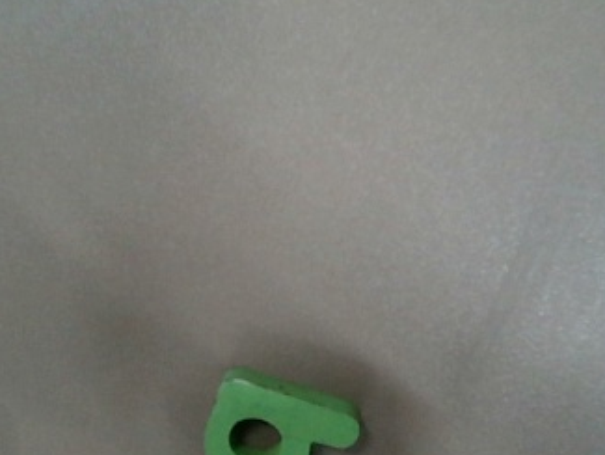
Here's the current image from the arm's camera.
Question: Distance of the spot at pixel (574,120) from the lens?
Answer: ~15.8 centimetres

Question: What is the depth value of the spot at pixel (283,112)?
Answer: ~15.8 centimetres

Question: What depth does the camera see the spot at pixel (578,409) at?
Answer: ~16.4 centimetres

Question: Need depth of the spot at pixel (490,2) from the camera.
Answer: ~15.6 centimetres

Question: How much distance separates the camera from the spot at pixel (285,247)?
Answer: ~16.1 centimetres

